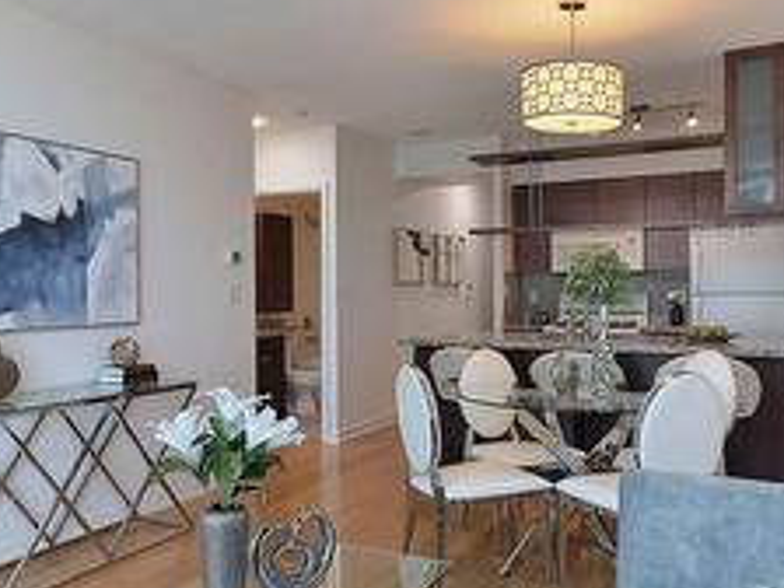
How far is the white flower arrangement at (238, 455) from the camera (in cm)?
198.7
